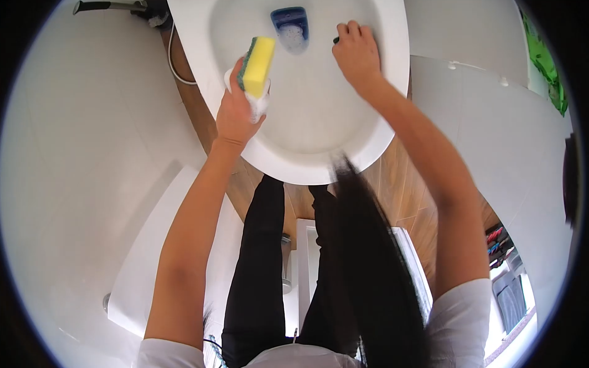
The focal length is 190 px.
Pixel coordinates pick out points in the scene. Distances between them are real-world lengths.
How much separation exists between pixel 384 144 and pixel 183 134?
623 mm

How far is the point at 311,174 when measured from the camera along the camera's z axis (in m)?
0.373

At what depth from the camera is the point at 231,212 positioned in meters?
0.930

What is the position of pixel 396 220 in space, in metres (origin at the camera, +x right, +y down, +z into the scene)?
(0.620, 0.226, 1.026)

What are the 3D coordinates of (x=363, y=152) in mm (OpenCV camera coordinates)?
(129, -58, 336)

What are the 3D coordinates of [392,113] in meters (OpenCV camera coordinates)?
(0.133, -0.094, 0.219)

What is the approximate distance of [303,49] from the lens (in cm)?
37.2

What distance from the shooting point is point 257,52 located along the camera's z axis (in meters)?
0.182

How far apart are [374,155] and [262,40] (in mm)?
276

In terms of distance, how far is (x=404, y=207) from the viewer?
37.93 inches

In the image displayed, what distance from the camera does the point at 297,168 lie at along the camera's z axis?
0.364 meters

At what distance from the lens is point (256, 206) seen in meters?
0.567

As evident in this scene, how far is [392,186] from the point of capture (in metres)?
0.870

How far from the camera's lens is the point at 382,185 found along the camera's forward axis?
0.867 m
